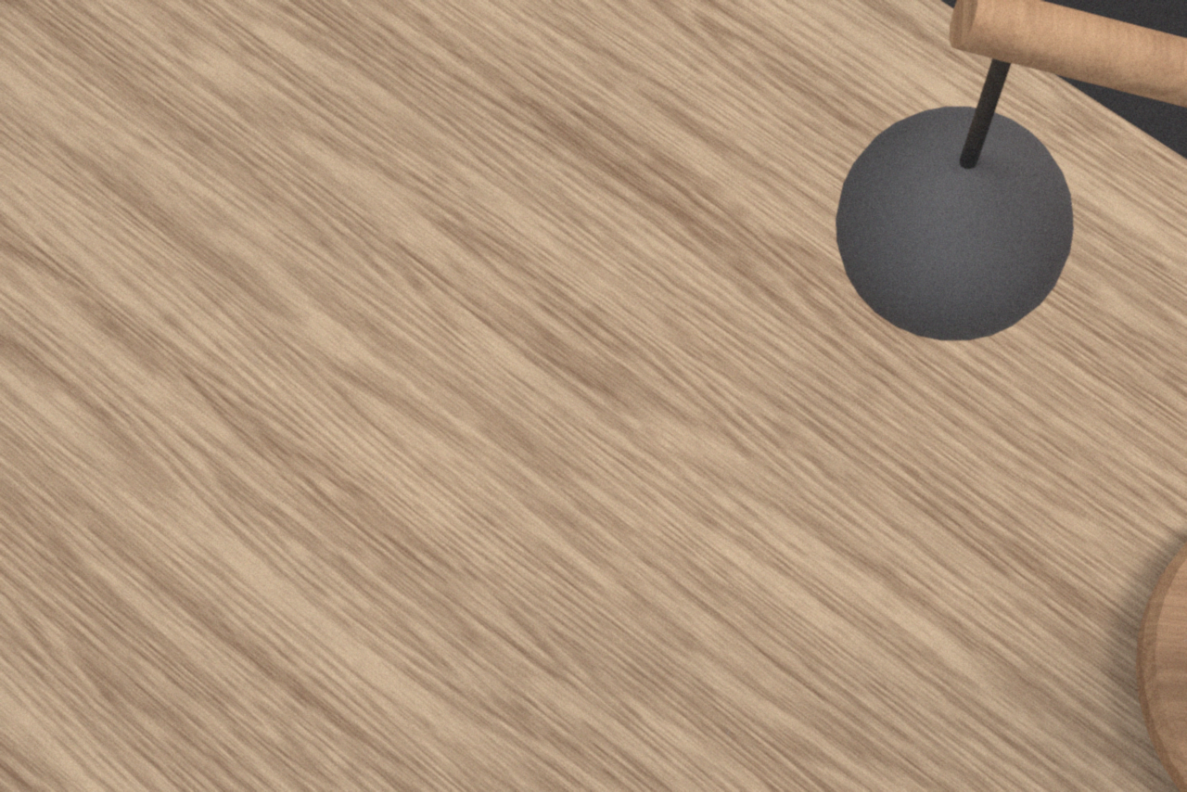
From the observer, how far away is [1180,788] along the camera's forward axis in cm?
58.5

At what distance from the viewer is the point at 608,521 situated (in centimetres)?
62.2

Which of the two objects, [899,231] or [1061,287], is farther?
[1061,287]

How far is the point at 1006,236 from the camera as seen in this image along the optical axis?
0.352 meters

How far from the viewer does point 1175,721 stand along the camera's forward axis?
22.95 inches

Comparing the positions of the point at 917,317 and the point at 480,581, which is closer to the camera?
the point at 917,317

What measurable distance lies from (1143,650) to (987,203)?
282mm

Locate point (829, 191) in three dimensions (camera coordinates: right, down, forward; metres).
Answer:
(0.078, -0.067, 0.669)

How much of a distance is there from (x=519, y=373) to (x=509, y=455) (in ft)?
0.093

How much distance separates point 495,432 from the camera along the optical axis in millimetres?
634

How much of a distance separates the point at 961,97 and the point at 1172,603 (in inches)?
7.43

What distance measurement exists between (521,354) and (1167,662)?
0.217 m

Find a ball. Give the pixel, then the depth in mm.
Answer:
(953, 225), 351 mm

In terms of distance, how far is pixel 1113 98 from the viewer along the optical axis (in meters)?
1.428

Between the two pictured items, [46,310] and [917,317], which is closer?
[917,317]

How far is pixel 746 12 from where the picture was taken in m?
0.698

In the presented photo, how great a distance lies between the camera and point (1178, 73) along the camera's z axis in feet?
1.040

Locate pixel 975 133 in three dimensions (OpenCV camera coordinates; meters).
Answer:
(0.064, -0.044, 0.342)
